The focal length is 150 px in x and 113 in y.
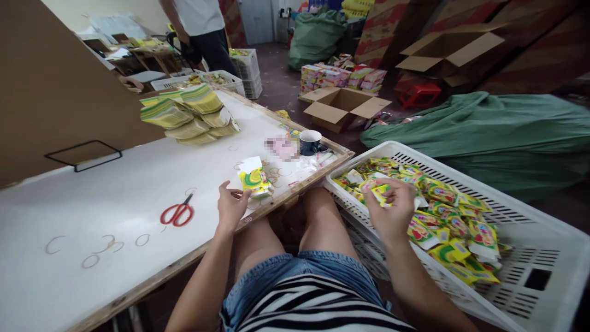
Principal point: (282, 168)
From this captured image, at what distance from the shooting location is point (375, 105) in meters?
1.33

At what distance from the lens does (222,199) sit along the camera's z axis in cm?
34.1

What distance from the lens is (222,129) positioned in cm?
57.0

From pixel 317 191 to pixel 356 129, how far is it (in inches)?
54.89

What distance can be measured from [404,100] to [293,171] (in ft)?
7.42

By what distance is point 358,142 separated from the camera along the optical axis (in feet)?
5.04

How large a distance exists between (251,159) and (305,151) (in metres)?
0.19

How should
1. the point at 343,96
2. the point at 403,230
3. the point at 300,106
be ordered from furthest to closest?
the point at 300,106 → the point at 343,96 → the point at 403,230

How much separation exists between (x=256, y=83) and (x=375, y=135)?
5.475 ft

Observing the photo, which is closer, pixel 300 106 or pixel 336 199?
pixel 336 199

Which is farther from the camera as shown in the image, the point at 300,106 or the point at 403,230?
the point at 300,106

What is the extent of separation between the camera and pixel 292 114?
67.06 inches

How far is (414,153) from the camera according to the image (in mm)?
603

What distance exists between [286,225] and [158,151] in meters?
0.69

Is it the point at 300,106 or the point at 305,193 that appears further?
the point at 300,106

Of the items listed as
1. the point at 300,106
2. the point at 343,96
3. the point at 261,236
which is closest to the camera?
the point at 261,236

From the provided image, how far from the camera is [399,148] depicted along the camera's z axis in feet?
2.09

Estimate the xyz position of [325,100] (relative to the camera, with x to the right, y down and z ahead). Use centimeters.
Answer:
(43.0, -90.2, 148.1)

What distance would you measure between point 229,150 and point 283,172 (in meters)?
0.26

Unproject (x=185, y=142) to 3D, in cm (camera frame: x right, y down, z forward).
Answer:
(-37.7, -12.7, 56.7)

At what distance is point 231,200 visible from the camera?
0.34m

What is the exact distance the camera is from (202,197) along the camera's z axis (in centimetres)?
45.6

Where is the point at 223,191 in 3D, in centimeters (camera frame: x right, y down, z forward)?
(-14.4, 7.6, 35.5)
